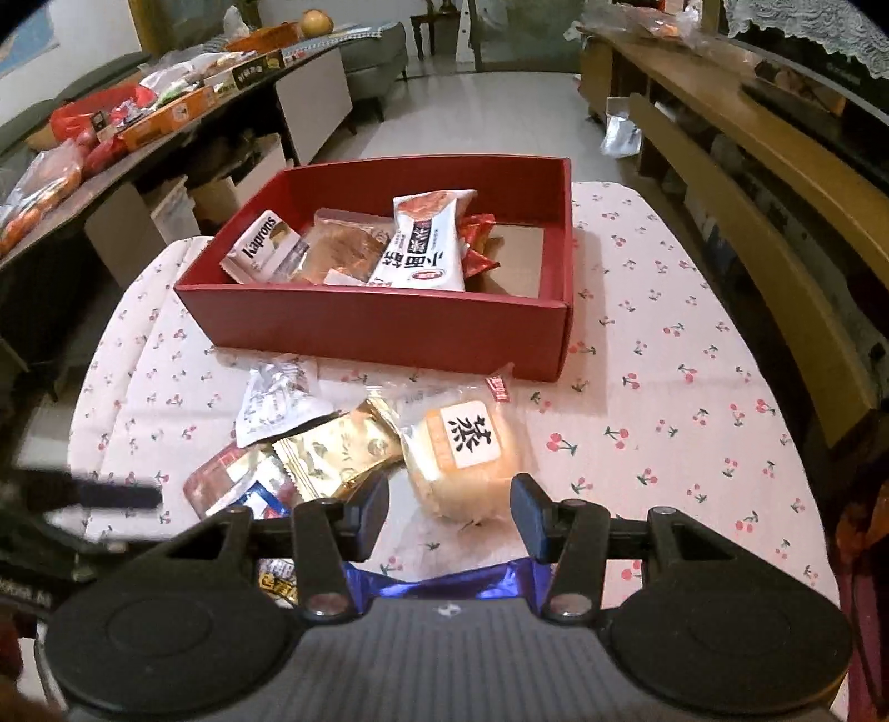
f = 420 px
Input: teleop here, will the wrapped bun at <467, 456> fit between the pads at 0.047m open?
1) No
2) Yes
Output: 1
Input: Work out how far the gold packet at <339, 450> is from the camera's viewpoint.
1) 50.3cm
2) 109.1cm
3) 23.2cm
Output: 3
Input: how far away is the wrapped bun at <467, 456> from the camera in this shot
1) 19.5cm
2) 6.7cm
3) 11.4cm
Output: 1
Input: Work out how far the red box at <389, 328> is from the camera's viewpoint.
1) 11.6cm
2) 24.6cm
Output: 2
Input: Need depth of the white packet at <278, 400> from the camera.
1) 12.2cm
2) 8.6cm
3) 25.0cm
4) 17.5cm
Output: 3
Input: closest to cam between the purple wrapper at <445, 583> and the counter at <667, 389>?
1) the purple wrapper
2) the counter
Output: 1
